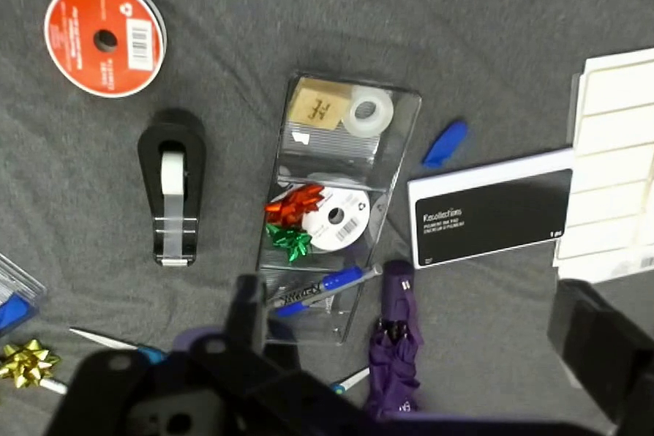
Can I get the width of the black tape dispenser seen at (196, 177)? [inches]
2.2 inches

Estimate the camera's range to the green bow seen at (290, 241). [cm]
58.8 centimetres

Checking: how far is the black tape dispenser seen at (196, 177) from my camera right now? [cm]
52.7 centimetres

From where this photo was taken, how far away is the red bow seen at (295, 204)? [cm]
55.9 centimetres

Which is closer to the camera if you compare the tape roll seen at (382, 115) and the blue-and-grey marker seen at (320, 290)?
the tape roll

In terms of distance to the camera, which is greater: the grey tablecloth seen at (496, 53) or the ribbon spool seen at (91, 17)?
the grey tablecloth

